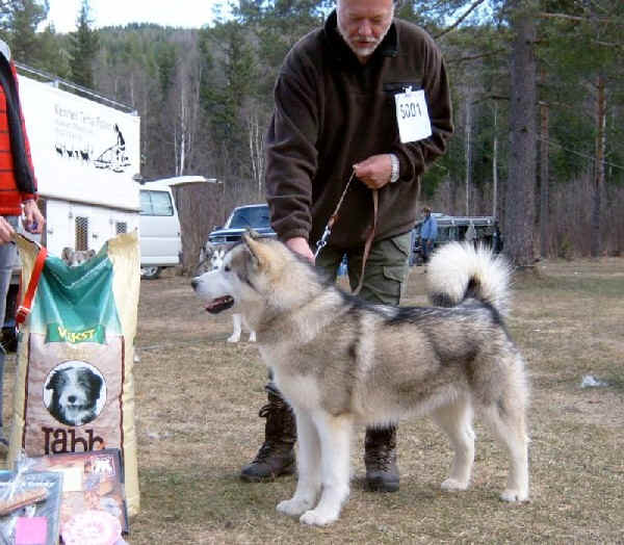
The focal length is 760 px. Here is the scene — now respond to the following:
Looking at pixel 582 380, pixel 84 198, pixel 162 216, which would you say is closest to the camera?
pixel 582 380

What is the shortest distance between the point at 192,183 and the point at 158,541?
15.3 m

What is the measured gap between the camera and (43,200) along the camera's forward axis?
703cm

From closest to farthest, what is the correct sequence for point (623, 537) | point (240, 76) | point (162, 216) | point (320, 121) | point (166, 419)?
point (623, 537) < point (320, 121) < point (166, 419) < point (162, 216) < point (240, 76)

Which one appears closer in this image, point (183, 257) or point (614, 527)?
point (614, 527)

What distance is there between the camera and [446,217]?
2780 centimetres

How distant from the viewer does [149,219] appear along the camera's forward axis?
49.4 feet

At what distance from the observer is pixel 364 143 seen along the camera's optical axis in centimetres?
330

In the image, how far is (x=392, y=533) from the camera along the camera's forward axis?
273 cm

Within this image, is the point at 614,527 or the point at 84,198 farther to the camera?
the point at 84,198

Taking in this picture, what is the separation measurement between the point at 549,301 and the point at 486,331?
8807mm

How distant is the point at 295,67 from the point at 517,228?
38.1ft

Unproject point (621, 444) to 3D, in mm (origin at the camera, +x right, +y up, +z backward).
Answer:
(1604, -893, -3926)

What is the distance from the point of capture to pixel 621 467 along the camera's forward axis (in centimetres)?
353

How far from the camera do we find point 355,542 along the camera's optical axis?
2650 millimetres

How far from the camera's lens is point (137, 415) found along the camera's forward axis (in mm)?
4594

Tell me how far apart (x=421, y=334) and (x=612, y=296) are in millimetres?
10089

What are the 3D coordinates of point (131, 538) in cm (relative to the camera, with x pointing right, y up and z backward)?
(-63, -93, -264)

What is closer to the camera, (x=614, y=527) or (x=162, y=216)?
(x=614, y=527)

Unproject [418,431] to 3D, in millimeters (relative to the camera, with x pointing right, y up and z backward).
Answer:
(592, -881, -4207)

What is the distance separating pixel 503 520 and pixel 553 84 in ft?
63.2

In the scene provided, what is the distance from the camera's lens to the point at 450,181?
40219 mm

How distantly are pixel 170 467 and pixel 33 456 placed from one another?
3.35 feet
